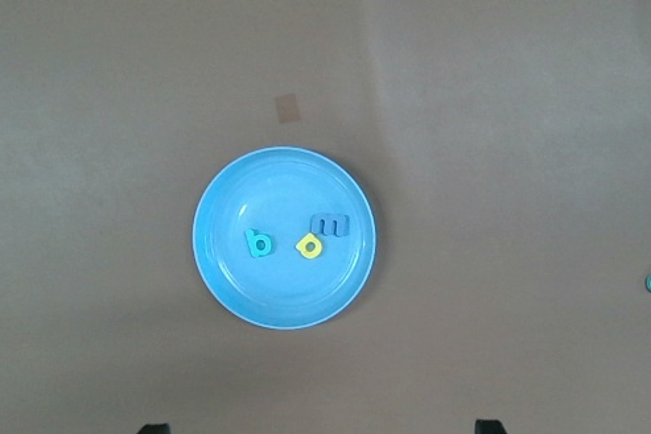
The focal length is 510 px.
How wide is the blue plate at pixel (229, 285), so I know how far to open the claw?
19.9 centimetres

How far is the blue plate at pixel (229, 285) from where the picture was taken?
56.9 centimetres

